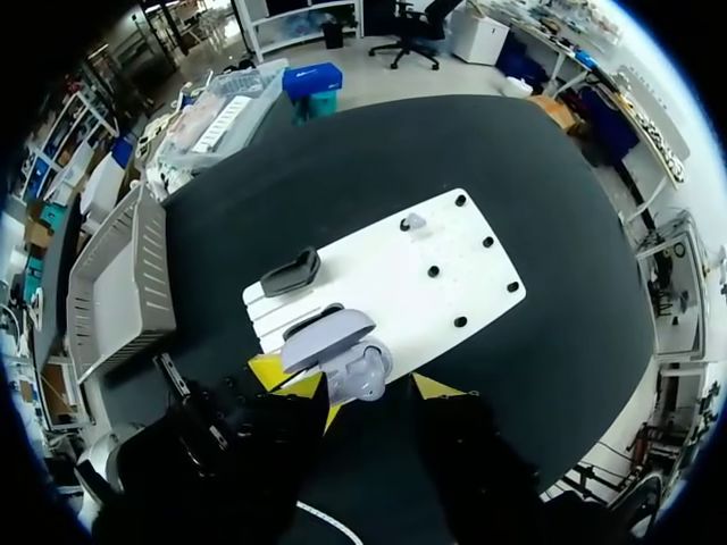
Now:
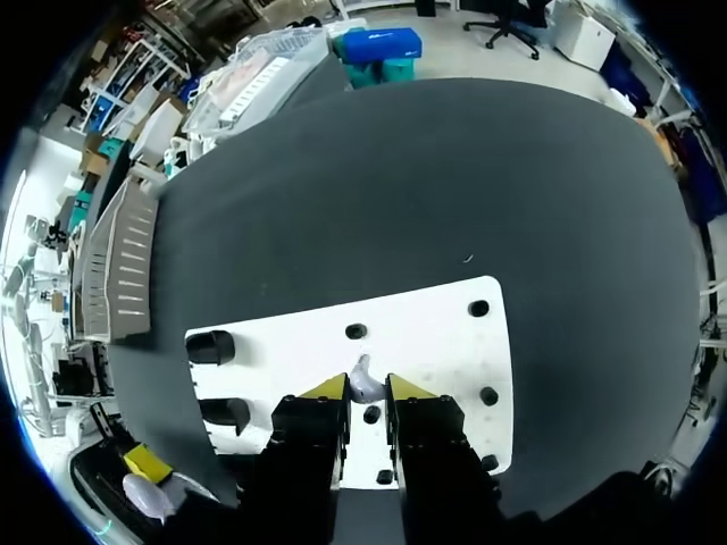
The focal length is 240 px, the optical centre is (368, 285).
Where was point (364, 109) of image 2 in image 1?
[355, 122]
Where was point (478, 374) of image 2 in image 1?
[474, 234]
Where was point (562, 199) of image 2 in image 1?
[481, 151]
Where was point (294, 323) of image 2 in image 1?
[360, 236]
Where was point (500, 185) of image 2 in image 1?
[446, 151]
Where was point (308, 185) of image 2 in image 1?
[336, 165]
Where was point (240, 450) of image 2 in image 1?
hidden
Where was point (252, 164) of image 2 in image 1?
[280, 159]
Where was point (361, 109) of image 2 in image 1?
[353, 122]
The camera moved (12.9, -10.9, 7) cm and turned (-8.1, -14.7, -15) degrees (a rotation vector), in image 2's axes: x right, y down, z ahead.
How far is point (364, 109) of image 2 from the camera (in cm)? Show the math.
In image 1: (355, 122)
Lens distortion: too large to triangulate
Estimated depth: about 18.9 cm
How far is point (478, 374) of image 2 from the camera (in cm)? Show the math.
In image 1: (474, 234)
Lens distortion: too large to triangulate
Estimated depth: about 13.9 cm
